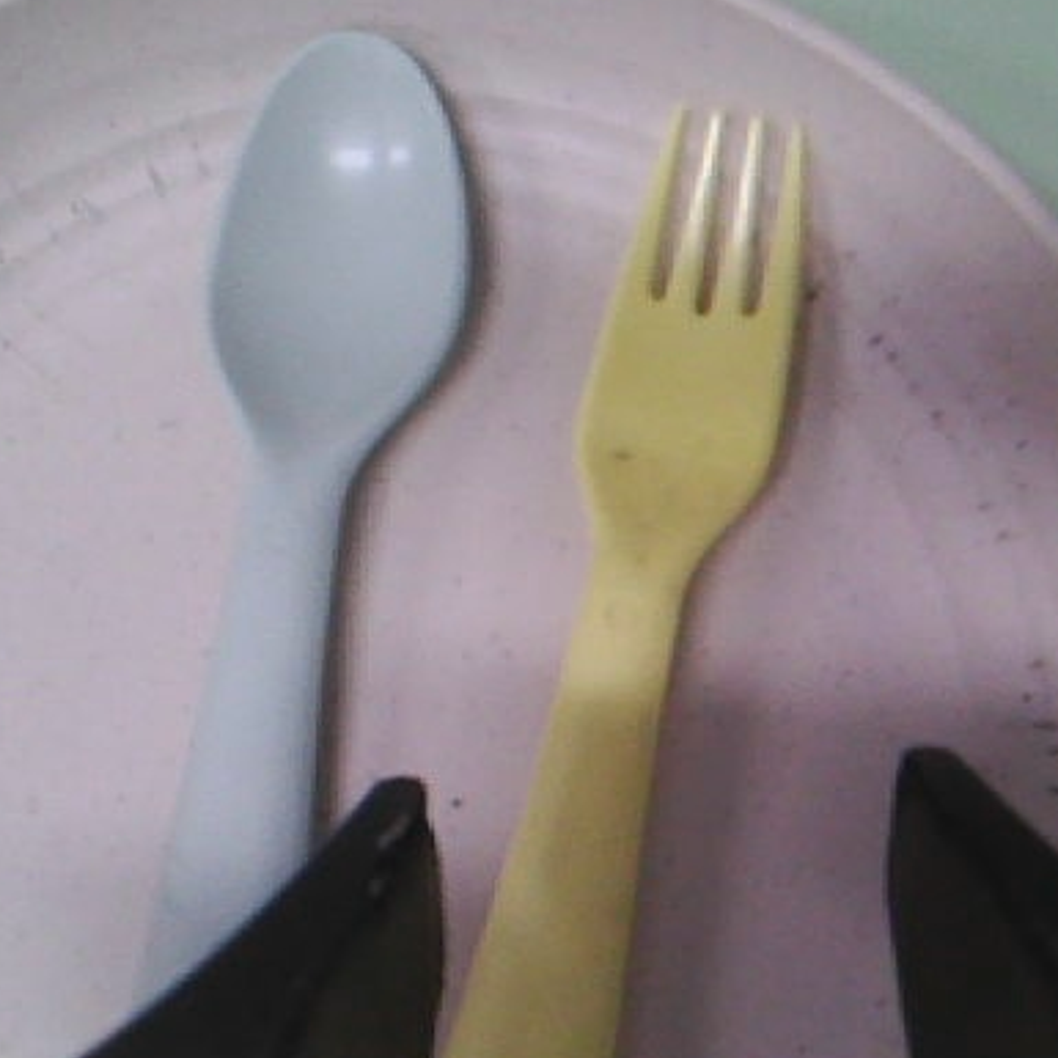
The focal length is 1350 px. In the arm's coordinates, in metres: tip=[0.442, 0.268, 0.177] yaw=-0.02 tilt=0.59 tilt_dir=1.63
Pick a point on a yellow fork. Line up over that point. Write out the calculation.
Yellow fork: pixel (688, 388)
Going straight down, the gripper lands at: (706, 851)
Gap right in the picture: about 0.000 m
Gap up in the picture: about 0.057 m
Picture right, in the arm's axes = (cos(yaw), sin(yaw)) = (cos(-0.02), sin(-0.02)) = (1.000, -0.020)
Picture up, in the arm's axes = (-sin(yaw), cos(yaw)) = (0.020, 1.000)
Move = gap right * picture right + gap up * picture up = 0.000 * (1.000, -0.020) + 0.057 * (0.020, 1.000) = (0.001, 0.057) m
Target = tip + move = (0.442, 0.268) + (0.001, 0.057) = (0.443, 0.325) m
Distance to move = sqrt(0.001^2 + 0.057^2) = 0.057 m
Already lined up (within 0.02 m)? 0.057 >= 0.02, so no
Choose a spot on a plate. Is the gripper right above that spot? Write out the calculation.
Plate: pixel (985, 561)
Going straight down, the gripper lands at: (706, 851)
Gap right in the picture: about 0.037 m
Gap up in the picture: about 0.036 m
Picture right, in the arm's axes = (cos(yaw), sin(yaw)) = (cos(-0.02), sin(-0.02)) = (1.000, -0.020)
Picture up, in the arm's axes = (-sin(yaw), cos(yaw)) = (0.020, 1.000)
Move = gap right * picture right + gap up * picture up = 0.037 * (1.000, -0.020) + 0.036 * (0.020, 1.000) = (0.038, 0.035) m
Target = tip + move = (0.442, 0.268) + (0.038, 0.035) = (0.480, 0.303) m
Distance to move = sqrt(0.038^2 + 0.035^2) = 0.052 m
Lined up (within 0.02 m)? 0.052 >= 0.02, so no
